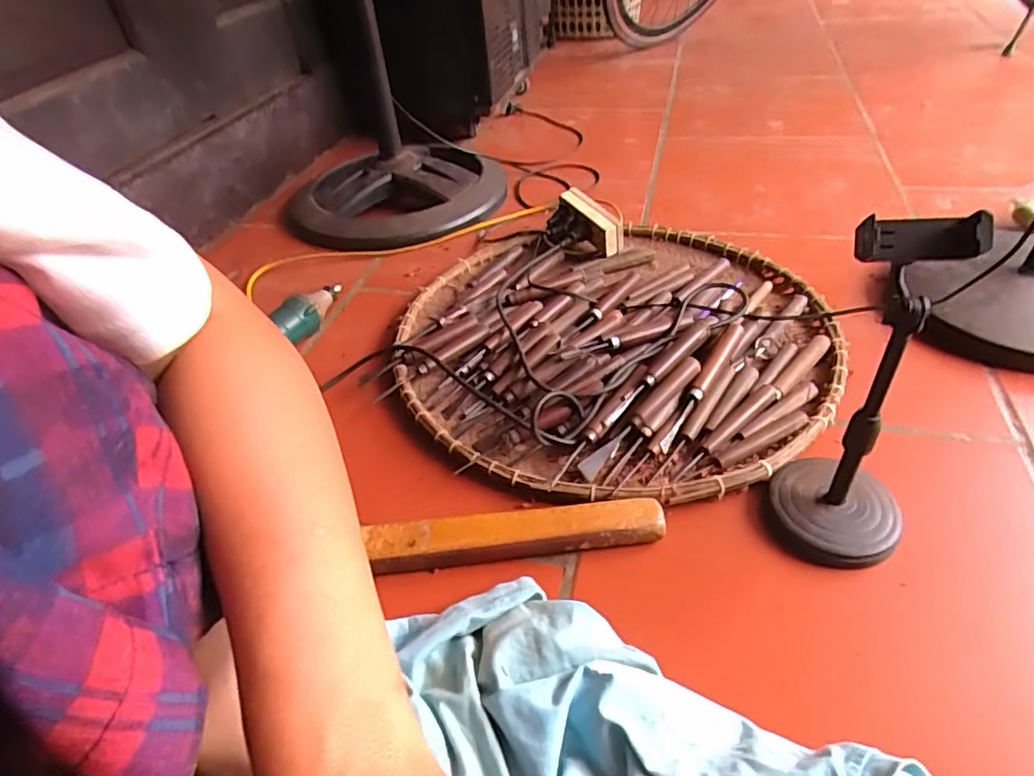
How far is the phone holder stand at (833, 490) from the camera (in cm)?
45.3
